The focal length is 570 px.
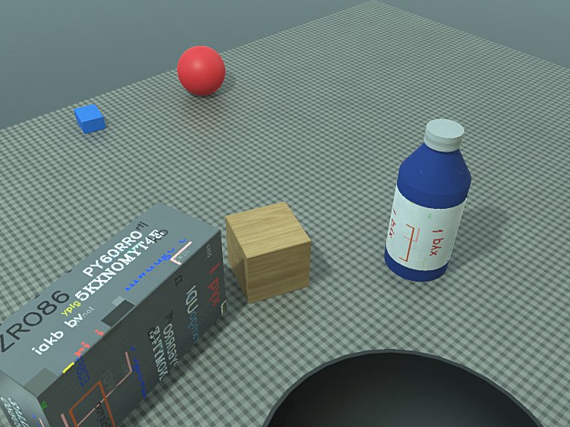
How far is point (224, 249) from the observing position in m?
0.57

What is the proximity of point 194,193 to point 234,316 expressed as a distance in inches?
7.22

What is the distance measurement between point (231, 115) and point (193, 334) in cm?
37.7

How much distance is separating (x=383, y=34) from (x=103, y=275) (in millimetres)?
742

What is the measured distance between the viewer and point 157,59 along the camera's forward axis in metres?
2.44

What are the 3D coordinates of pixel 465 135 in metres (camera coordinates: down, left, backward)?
(-0.099, -0.231, -0.739)

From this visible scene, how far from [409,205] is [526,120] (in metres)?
0.37

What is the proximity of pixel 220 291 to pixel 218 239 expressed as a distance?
0.06 metres

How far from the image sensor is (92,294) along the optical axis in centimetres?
39.3

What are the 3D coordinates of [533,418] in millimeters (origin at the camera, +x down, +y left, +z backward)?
(129, -156, -362)

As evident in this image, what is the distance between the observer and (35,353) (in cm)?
35.4

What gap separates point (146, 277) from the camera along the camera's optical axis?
15.98 inches

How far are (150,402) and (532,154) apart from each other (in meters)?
0.54

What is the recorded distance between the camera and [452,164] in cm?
47.1

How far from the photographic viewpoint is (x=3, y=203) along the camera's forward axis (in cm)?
61.9

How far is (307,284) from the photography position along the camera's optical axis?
529 millimetres

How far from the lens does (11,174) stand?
0.66 metres

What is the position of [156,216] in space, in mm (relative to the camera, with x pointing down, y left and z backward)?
(3, 103, -457)
